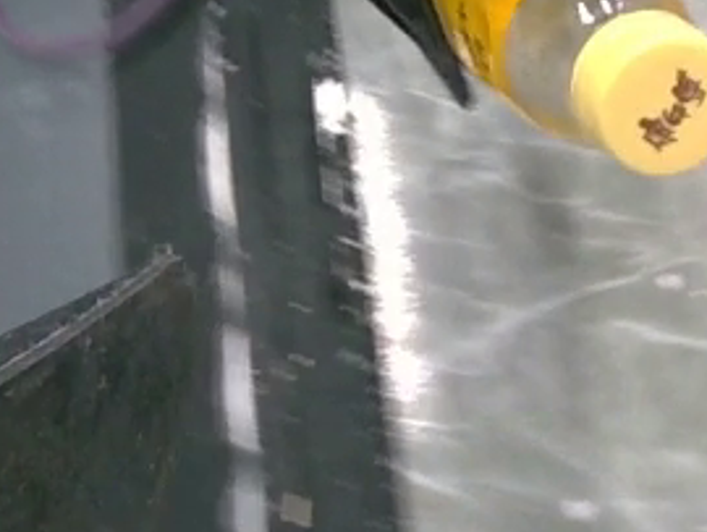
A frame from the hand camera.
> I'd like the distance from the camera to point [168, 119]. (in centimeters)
About 53.9 centimeters.
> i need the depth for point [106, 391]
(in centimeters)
Around 12.5 centimeters.
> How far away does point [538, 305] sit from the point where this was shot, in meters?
0.465 meters or so.
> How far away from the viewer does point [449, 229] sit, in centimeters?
It's about 48.6 centimeters away.
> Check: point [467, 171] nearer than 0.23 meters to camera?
no
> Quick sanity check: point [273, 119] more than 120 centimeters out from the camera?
no
